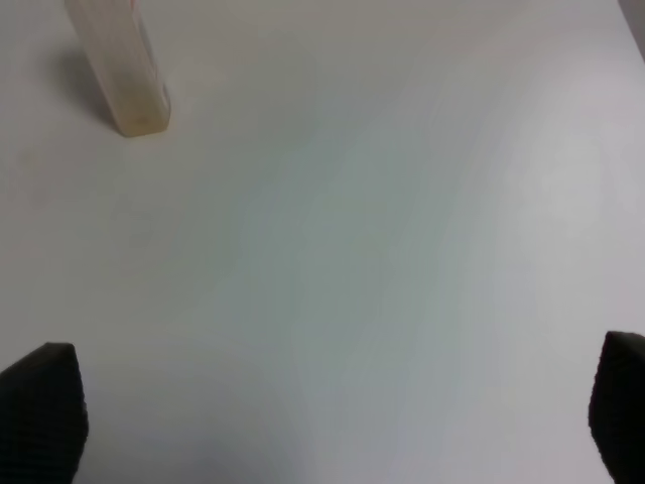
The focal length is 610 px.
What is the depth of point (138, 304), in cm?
39.4
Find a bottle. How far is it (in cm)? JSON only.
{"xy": [108, 25], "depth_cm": 39.1}
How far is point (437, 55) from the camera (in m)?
0.543
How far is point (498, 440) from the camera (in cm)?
35.2
